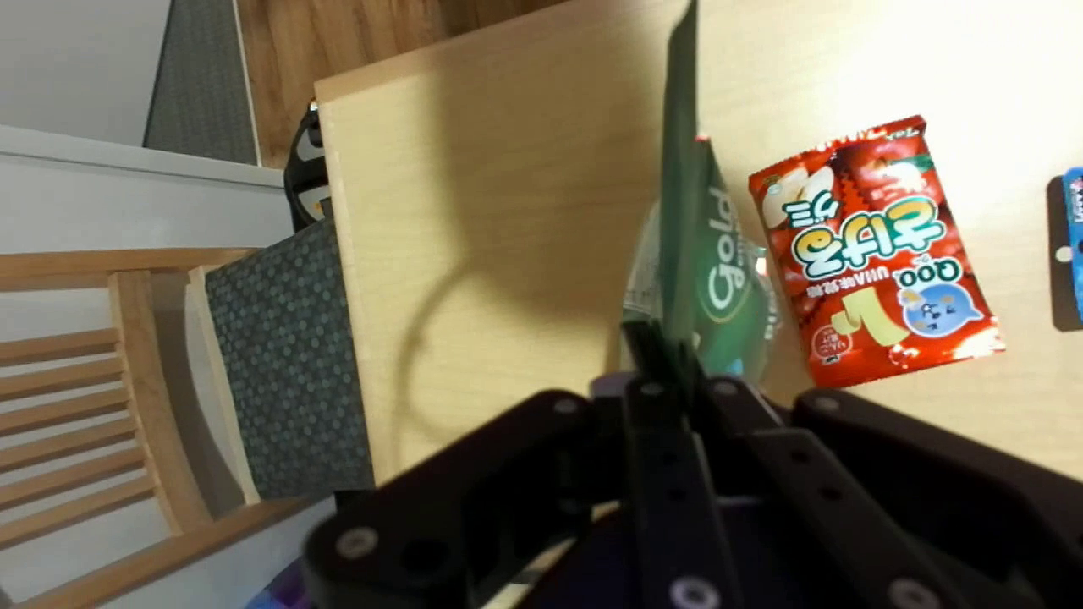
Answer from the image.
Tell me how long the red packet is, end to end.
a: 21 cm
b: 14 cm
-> b
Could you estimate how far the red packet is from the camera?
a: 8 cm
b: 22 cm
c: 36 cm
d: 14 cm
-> c
